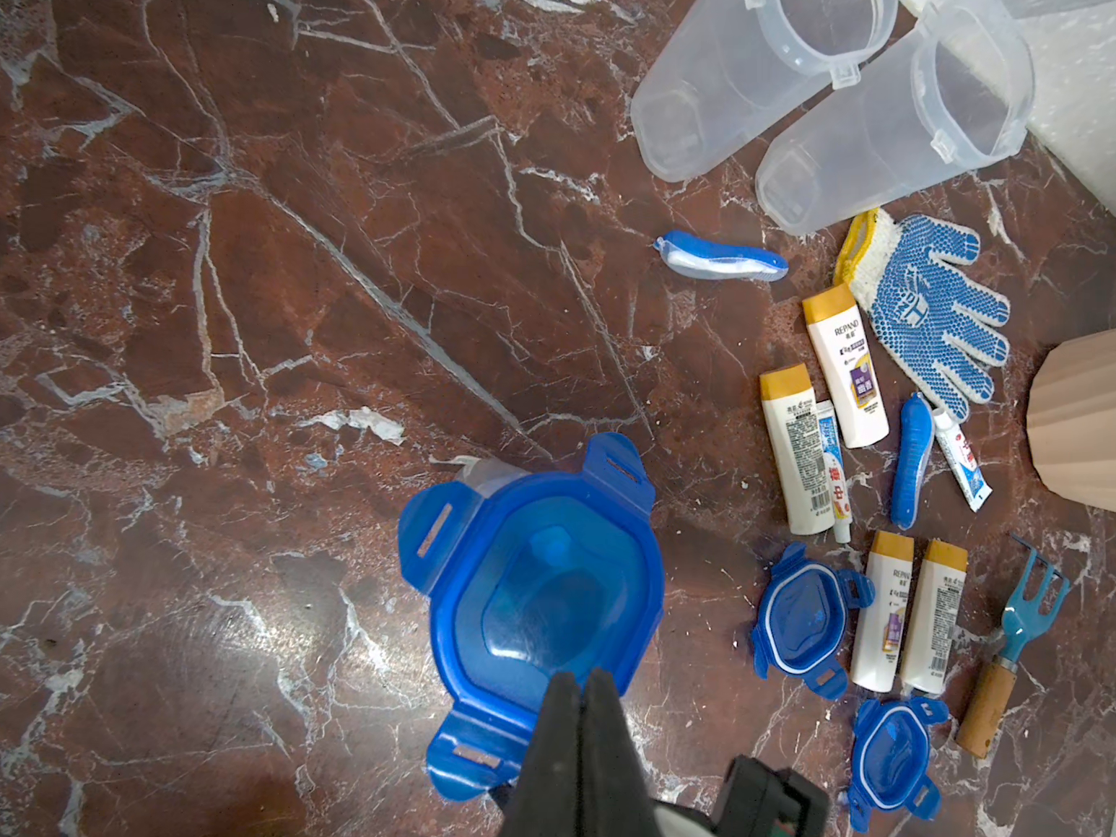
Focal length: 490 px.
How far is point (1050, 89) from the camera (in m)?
0.48
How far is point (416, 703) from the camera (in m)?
0.29
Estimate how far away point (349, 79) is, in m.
0.28
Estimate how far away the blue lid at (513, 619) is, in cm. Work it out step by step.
Real size ≈ 8.2 cm
Edges: (431, 630), (661, 600)
Size in pixels = √((661 − 431)² + (630 − 600)²) = 232 px
Distance = focal length × real size ÷ size in pixels = 490 × 8.2 ÷ 232 = 17.3 cm
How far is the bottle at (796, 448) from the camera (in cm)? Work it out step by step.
Real size ≈ 11.8 cm
Edges: (781, 369), (814, 533)
Size in pixels = √((814 − 781)² + (533 − 369)²) = 167 px
Distance = focal length × real size ÷ size in pixels = 490 × 11.8 ÷ 167 = 34.6 cm
